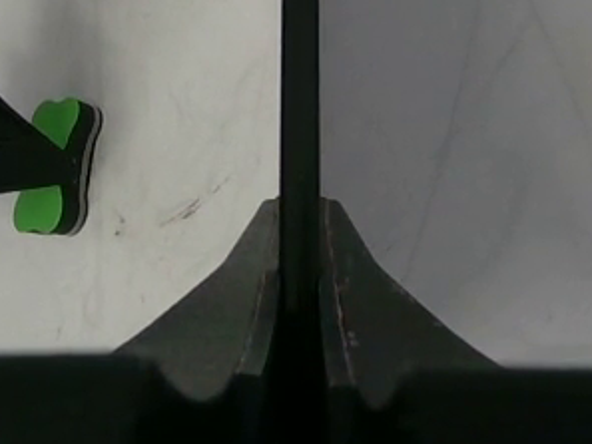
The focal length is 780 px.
Query: Need to know how much deeper the surface at column 66, row 4 is than the surface at column 517, row 56.
Result: 18.1 centimetres
Query: Depth of the surface at column 513, row 174 from the viewer?
Result: 27.0 centimetres
Query: How far away does the surface at column 559, row 212 sit from the point where this was shot?
Result: 25.9 centimetres
